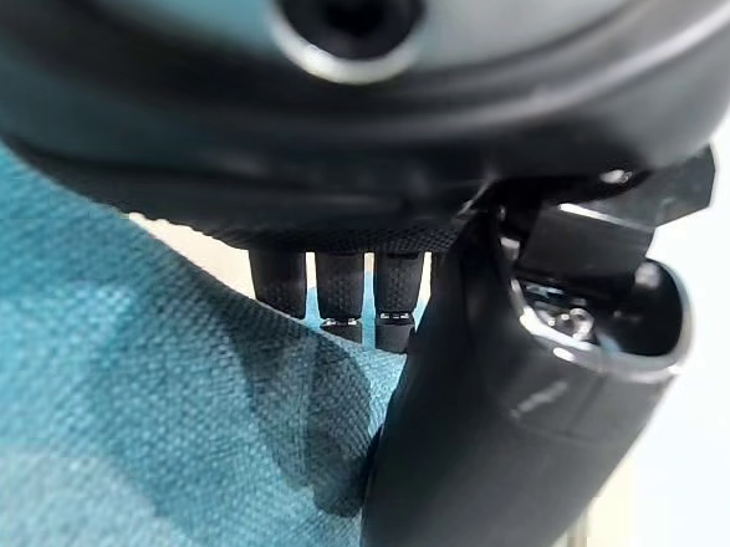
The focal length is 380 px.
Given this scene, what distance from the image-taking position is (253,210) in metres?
0.070

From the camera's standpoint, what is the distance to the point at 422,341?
78 mm

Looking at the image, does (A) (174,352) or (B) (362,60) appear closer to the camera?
(B) (362,60)

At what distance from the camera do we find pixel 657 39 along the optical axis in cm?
4.3

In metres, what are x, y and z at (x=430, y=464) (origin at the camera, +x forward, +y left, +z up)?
(0.075, -0.014, -0.039)

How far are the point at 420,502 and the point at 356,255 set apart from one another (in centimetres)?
7.0

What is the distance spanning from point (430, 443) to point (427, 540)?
0.025 meters

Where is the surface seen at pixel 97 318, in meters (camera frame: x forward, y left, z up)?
(0.066, 0.045, -0.008)

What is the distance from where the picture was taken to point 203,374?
0.076 metres

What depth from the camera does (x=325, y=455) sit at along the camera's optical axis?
8.3 cm

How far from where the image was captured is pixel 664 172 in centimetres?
6.3

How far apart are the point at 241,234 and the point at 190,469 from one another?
4.7cm

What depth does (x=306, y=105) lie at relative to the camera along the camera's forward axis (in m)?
0.051

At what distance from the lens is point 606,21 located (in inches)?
1.71

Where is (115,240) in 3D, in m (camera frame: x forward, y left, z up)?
(0.071, 0.045, 0.006)

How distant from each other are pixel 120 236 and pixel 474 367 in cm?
6.8

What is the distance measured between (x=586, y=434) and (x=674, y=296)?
2.8 cm

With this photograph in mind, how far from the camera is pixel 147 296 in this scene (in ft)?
0.237

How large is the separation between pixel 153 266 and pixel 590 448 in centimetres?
8.5
